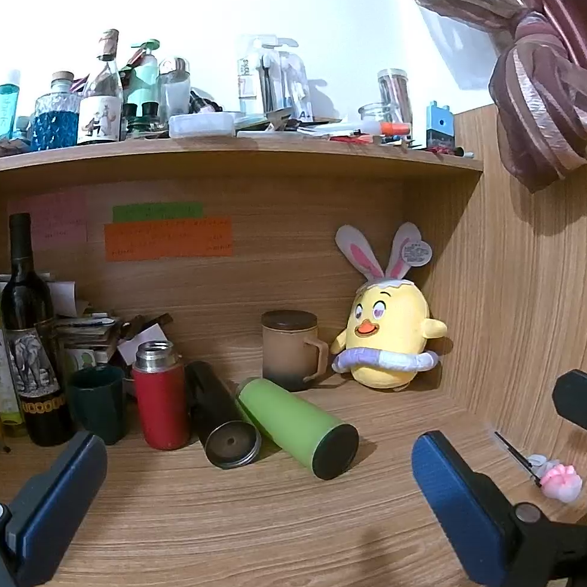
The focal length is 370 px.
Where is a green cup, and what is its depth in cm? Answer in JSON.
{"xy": [324, 444], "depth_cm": 35.2}
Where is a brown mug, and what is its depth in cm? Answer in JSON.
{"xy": [294, 355], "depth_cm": 55.8}
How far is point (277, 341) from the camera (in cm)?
56.0
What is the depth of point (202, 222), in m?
0.567
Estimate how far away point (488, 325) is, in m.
0.442
